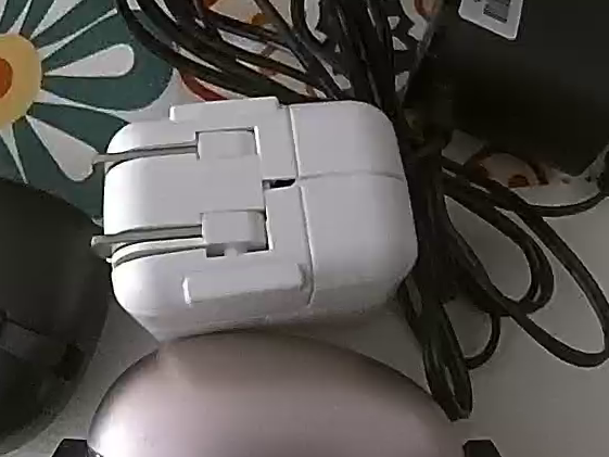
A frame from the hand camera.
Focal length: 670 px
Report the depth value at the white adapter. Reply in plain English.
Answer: The distance from the camera to the white adapter is 0.090 meters.
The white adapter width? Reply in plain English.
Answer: The breadth of the white adapter is about 0.043 meters.
